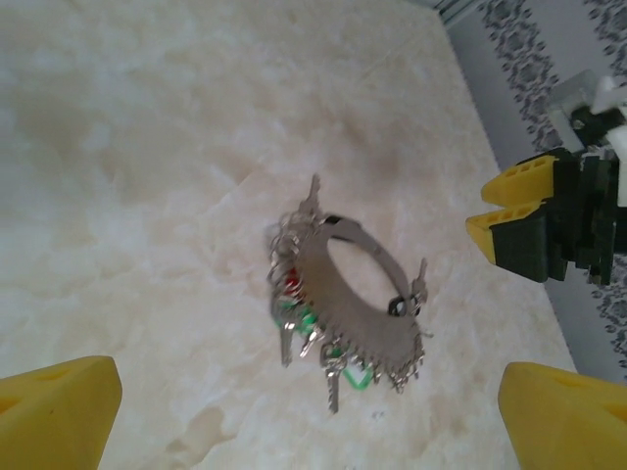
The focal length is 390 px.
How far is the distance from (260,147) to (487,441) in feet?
1.296

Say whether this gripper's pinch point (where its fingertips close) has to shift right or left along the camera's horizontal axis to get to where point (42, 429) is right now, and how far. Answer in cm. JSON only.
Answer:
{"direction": "left", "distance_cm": 4.9}

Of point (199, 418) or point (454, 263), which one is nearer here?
point (199, 418)

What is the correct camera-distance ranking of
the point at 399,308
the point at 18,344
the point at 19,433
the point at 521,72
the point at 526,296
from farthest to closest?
the point at 521,72, the point at 526,296, the point at 399,308, the point at 18,344, the point at 19,433

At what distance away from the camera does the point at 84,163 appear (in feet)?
0.802

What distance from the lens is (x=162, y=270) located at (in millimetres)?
256

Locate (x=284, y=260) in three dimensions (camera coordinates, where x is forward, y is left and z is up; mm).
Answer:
(318, 18, -19)

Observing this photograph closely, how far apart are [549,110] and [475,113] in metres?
0.441

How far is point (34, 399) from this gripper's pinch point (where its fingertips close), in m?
0.056

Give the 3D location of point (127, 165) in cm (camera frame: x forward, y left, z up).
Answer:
(26.1, 12.2, 4.9)

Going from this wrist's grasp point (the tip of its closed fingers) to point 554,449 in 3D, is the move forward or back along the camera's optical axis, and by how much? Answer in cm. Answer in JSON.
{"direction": "back", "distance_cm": 1.8}

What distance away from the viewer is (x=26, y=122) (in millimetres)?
231

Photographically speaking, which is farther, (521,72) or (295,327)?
(521,72)

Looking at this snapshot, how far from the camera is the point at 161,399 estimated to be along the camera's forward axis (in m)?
0.234

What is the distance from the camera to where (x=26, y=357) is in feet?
0.659

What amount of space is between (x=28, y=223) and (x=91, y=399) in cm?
17.9

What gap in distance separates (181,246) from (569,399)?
0.793ft

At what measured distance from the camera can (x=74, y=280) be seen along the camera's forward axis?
22.4 centimetres

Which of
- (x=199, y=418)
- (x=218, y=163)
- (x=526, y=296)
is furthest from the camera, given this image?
(x=526, y=296)

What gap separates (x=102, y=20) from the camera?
0.913ft

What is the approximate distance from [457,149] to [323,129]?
26.5cm

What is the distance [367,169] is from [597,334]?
0.535 metres

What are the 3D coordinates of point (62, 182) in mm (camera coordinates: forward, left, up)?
(233, 150, 34)

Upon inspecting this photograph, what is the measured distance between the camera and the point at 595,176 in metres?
0.255

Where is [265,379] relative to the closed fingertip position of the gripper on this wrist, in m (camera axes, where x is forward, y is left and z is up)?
(0.186, 0.031, -0.069)

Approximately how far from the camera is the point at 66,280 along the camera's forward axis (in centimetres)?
22.1

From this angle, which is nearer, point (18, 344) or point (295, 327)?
point (18, 344)
